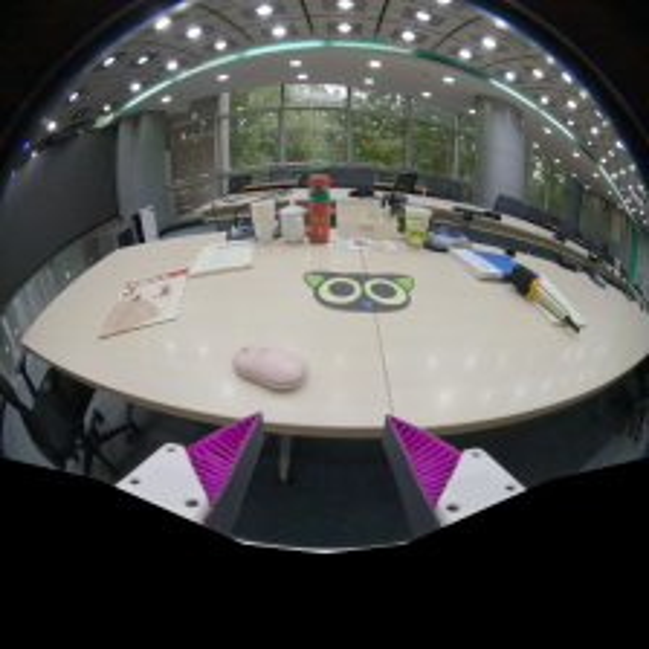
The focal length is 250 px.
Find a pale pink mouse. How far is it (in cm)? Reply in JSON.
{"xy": [270, 366], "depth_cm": 30.8}
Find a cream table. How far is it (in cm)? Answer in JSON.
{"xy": [378, 363], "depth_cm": 35.0}
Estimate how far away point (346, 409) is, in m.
0.286
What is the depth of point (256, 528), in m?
0.674
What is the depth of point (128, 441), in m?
0.884
